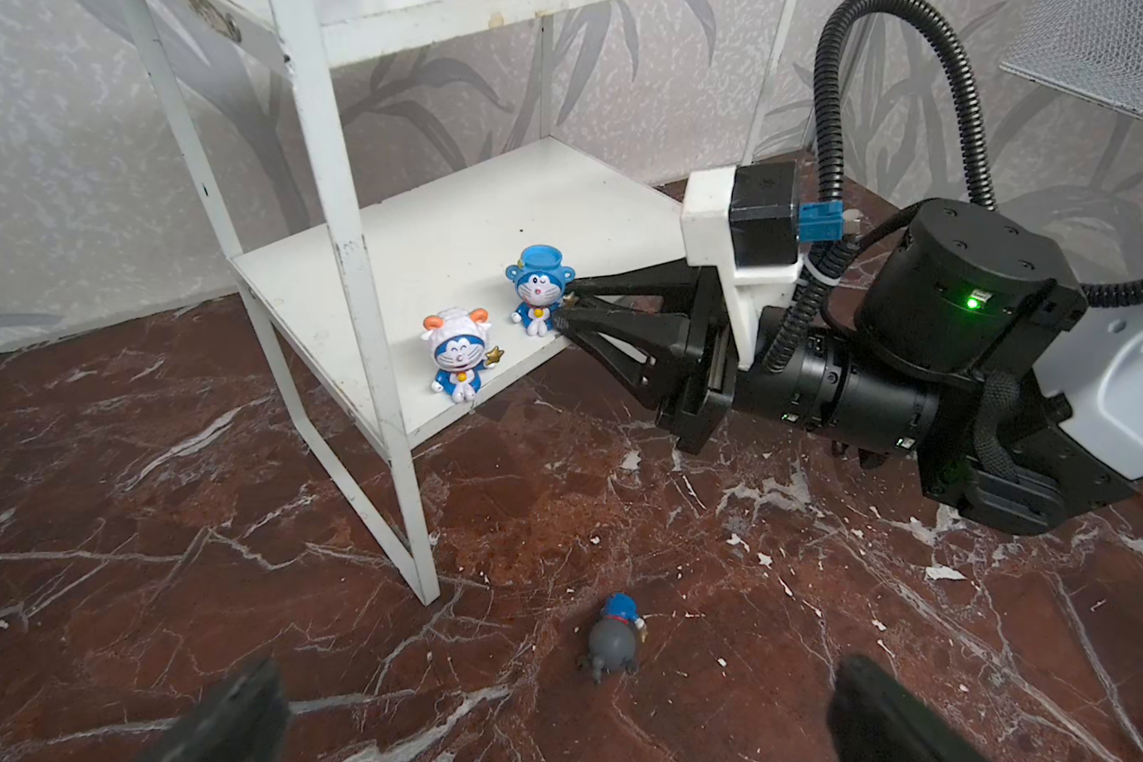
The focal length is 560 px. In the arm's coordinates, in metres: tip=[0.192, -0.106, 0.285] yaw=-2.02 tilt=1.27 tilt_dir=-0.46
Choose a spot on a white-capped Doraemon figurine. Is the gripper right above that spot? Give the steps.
White-capped Doraemon figurine: at (453, 329)
Where the gripper would land: below the picture
Error right in the picture: about -0.044 m
Error up in the picture: about 0.177 m
Picture right, in the arm's axes = (cos(yaw), sin(yaw)) = (cos(-2.02), sin(-2.02)) = (-0.434, -0.901)
Picture up, in the arm's axes = (-sin(yaw), cos(yaw)) = (0.901, -0.434)
Move = error right * picture right + error up * picture up = -0.044 * (-0.434, -0.901) + 0.177 * (0.901, -0.434) = (0.179, -0.037) m
Target = tip + move = (0.192, -0.106) + (0.179, -0.037) = (0.371, -0.143) m
Length of the move = sqrt(0.179^2 + (-0.037)^2) = 0.183 m
Lined up (within 0.02 m)? 0.183 >= 0.02, so no
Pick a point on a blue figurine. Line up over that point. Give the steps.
Blue figurine: at (541, 277)
Where the gripper would land: below the picture
Error right in the picture: about -0.002 m
Error up in the picture: about 0.222 m
Picture right, in the arm's axes = (cos(yaw), sin(yaw)) = (cos(-2.02), sin(-2.02)) = (-0.434, -0.901)
Picture up, in the arm's axes = (-sin(yaw), cos(yaw)) = (0.901, -0.434)
Move = error right * picture right + error up * picture up = -0.002 * (-0.434, -0.901) + 0.222 * (0.901, -0.434) = (0.201, -0.095) m
Target = tip + move = (0.192, -0.106) + (0.201, -0.095) = (0.393, -0.201) m
Length of the move = sqrt(0.201^2 + (-0.095)^2) = 0.222 m
Lined up to begin with (within 0.02 m)? 0.222 >= 0.02, so no
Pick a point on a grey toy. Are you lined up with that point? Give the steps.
Grey toy: at (613, 637)
Where the gripper would land: below the picture
Error right in the picture: about 0.050 m
Error up in the picture: about 0.114 m
Picture right, in the arm's axes = (cos(yaw), sin(yaw)) = (cos(-2.02), sin(-2.02)) = (-0.434, -0.901)
Picture up, in the arm's axes = (-sin(yaw), cos(yaw)) = (0.901, -0.434)
Move = error right * picture right + error up * picture up = 0.050 * (-0.434, -0.901) + 0.114 * (0.901, -0.434) = (0.081, -0.095) m
Target = tip + move = (0.192, -0.106) + (0.081, -0.095) = (0.273, -0.201) m
Length of the move = sqrt(0.081^2 + (-0.095)^2) = 0.125 m
Lined up (within 0.02 m)? 0.125 >= 0.02, so no
